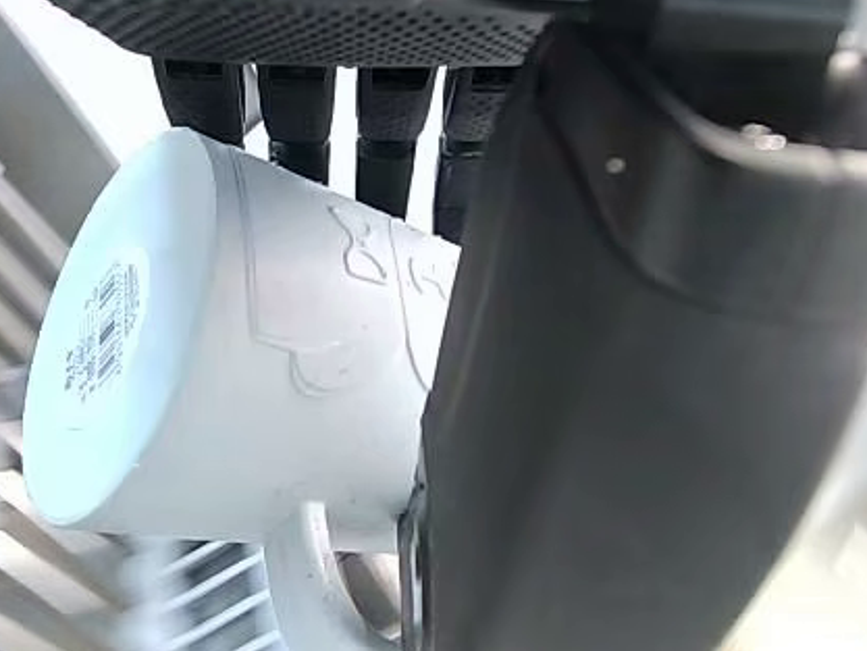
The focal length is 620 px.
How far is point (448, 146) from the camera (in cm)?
13.8
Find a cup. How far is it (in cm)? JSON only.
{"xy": [221, 360], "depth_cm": 8.3}
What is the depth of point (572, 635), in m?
0.062
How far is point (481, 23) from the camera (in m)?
0.072
